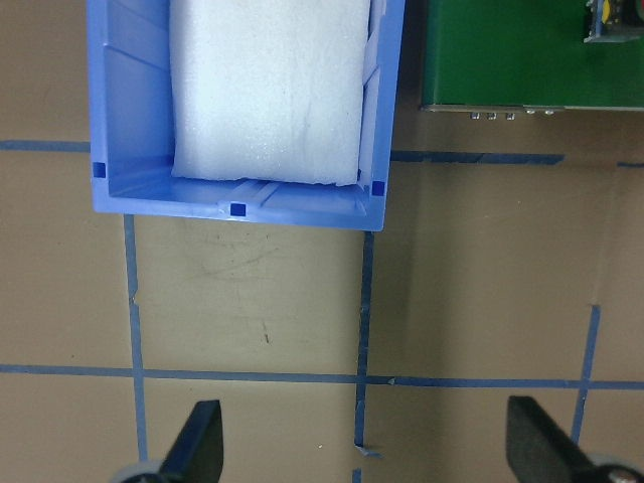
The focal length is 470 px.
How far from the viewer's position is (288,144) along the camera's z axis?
0.412 meters

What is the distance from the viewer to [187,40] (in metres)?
0.392

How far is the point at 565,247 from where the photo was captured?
1.537 feet

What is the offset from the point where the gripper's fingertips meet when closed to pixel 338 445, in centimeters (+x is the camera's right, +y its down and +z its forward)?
(0.3, 16.8, 36.0)

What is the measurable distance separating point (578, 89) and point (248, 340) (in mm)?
379

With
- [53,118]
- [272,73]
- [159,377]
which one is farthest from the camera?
[159,377]

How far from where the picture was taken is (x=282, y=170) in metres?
0.417

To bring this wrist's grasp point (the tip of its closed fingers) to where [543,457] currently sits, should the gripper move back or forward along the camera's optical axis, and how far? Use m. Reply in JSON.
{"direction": "back", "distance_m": 0.040}

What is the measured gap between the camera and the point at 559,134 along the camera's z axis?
443 millimetres

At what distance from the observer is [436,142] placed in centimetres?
44.5

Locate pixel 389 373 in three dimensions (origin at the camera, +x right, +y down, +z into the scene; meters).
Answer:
(0.070, 0.140, 0.500)

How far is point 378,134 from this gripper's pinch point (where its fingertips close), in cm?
20.0

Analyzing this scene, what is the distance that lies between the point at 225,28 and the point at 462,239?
0.959ft

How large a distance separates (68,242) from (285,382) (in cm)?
26.5

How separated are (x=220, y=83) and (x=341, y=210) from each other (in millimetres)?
169

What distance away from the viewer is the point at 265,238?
0.467 meters

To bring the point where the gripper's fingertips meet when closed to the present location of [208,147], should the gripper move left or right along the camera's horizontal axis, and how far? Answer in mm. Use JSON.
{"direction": "left", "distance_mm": 115}

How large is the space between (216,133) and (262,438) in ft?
1.091

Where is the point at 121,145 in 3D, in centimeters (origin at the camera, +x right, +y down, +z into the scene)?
(-14.5, -7.0, 33.2)

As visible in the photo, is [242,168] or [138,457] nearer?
[242,168]

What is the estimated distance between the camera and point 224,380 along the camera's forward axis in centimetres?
50.2

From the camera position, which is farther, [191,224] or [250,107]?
[191,224]

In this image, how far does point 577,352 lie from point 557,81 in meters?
0.290

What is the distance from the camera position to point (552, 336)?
1.609 feet

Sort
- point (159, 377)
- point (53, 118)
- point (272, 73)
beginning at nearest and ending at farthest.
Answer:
point (272, 73) < point (53, 118) < point (159, 377)

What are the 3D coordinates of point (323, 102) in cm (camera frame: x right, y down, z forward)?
(-0.1, -12.2, 40.4)

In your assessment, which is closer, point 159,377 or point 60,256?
point 60,256
